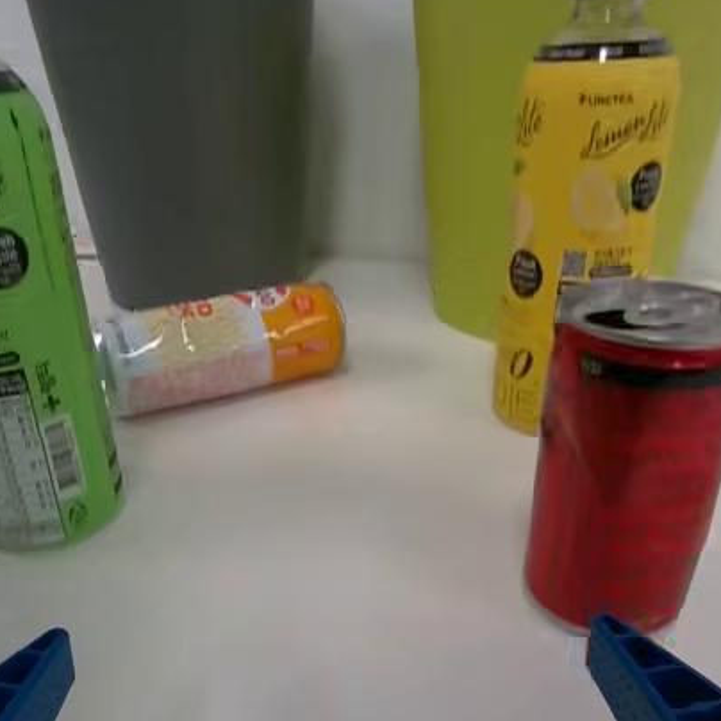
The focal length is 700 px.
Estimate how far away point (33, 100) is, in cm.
22.3
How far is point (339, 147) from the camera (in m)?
0.59
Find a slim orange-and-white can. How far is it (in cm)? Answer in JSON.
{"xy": [225, 345], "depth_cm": 36.5}
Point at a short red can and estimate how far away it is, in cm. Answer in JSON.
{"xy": [636, 464], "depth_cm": 18.9}
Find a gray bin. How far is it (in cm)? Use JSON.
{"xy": [182, 100], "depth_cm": 43.5}
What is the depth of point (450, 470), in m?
0.32
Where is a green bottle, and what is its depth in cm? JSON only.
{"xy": [4, 314], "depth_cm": 22.8}
